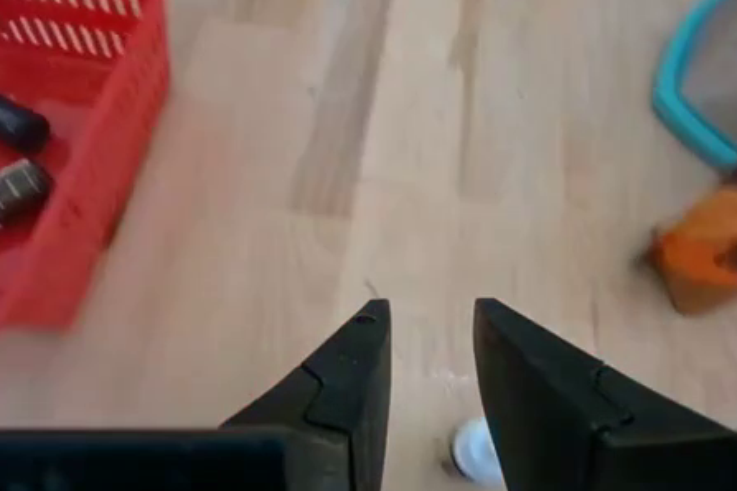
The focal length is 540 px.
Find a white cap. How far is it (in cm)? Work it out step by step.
Location: (477, 462)
Edge pixels: (465, 423), (484, 485)
Size in pixels = sqrt((484 - 465)**2 + (485 - 423)**2) = 65 px
Actual size ~ 1.9 cm
Depth = focal length * actual size / size in pixels = 540 * 1.9 / 65 = 15.8 cm
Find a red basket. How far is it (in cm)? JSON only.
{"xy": [10, 12], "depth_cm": 23.5}
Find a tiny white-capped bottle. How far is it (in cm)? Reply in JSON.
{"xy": [7, 195], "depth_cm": 20.2}
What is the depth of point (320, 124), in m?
0.249
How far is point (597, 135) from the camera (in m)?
0.258
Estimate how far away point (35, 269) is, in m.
0.158
